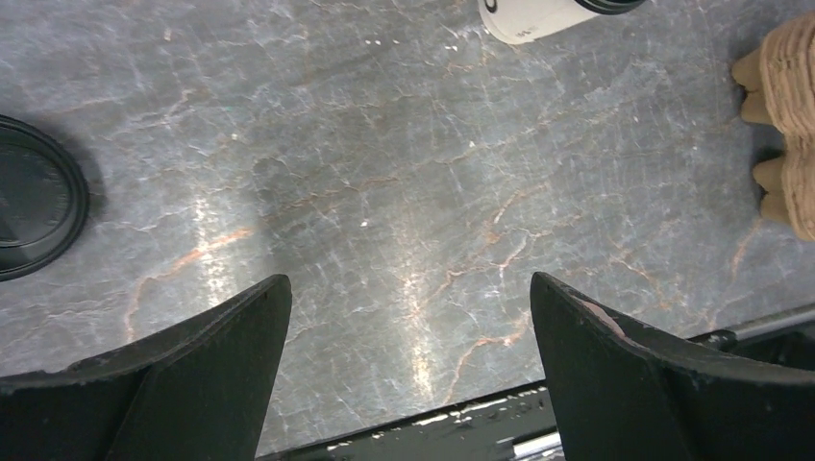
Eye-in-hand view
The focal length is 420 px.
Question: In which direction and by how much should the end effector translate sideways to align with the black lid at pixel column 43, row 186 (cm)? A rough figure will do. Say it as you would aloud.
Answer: Left twenty-one centimetres.

